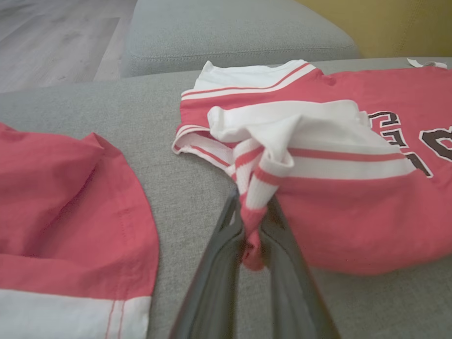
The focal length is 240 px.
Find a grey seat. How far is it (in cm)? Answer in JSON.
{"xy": [230, 26], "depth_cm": 51.6}
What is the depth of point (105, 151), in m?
0.174
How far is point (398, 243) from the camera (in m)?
0.112
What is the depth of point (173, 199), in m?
0.160
